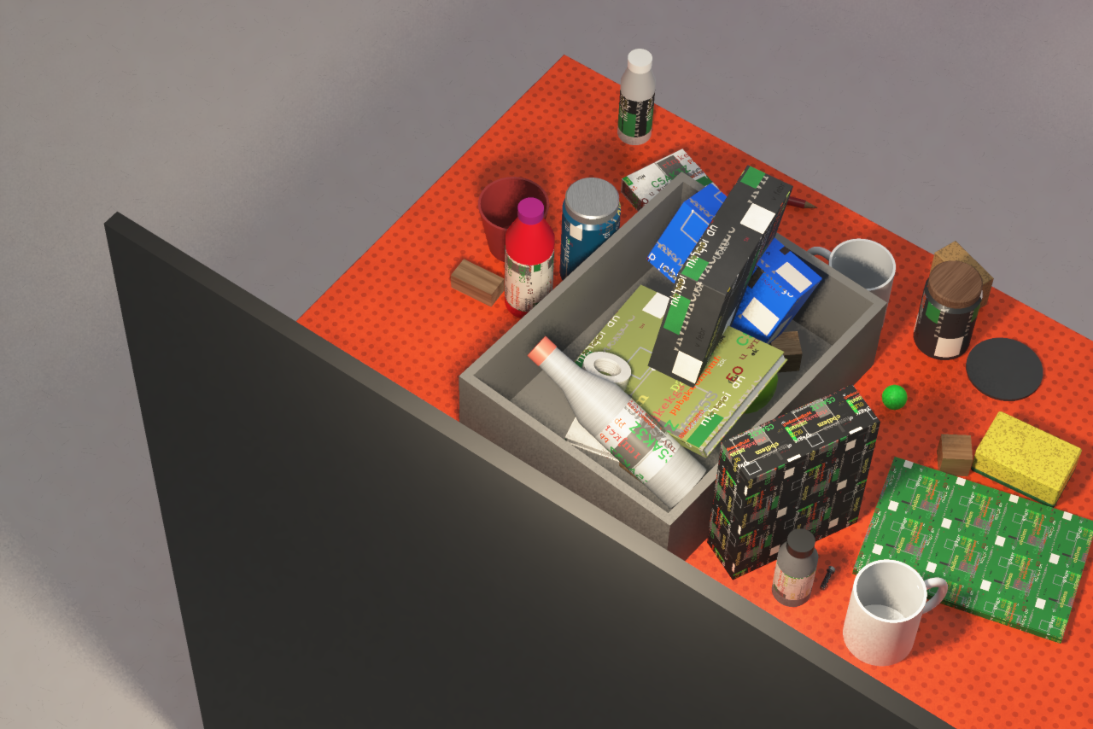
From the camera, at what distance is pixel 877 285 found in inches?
112.80

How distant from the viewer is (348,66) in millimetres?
4173

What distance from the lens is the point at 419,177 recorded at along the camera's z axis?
4025mm

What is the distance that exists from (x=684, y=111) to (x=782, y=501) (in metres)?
1.664

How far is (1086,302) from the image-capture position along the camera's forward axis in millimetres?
3897

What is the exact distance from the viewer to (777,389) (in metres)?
2.807

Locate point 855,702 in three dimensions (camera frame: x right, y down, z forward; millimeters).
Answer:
(274, 300, 2124)

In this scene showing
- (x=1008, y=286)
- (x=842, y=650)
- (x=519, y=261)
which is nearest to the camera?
(x=842, y=650)

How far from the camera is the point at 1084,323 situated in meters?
3.871

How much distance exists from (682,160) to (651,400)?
0.424 metres

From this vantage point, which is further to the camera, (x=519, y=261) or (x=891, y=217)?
(x=891, y=217)

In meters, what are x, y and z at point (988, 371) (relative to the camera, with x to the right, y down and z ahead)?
(0.522, 0.009, 2.828)

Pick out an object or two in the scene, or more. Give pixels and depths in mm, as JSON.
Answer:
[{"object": "bottle", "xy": [636, 99], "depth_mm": 2964}, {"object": "coaster", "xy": [1004, 369], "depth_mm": 2831}]

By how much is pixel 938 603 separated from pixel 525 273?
24.03 inches

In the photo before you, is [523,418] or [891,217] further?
[891,217]

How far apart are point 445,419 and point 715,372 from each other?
49.8cm

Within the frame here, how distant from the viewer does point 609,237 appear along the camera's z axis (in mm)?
2808

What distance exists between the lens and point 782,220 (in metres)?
2.964
